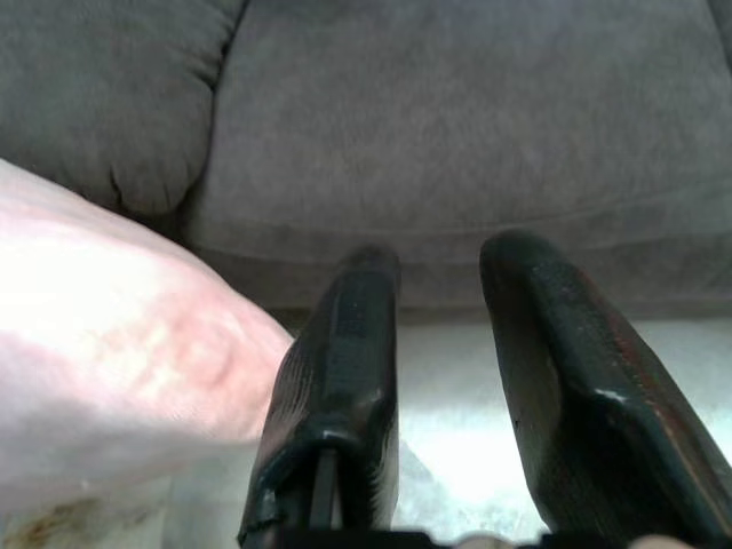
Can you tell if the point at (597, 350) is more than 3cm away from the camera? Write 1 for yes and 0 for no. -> 1
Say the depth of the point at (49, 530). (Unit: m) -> About 0.674m
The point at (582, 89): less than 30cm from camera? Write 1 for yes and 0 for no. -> 0
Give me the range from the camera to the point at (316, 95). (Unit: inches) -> About 16.5in
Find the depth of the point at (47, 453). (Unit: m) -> About 0.152m
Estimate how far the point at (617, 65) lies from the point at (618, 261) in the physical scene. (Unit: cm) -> About 17.7cm
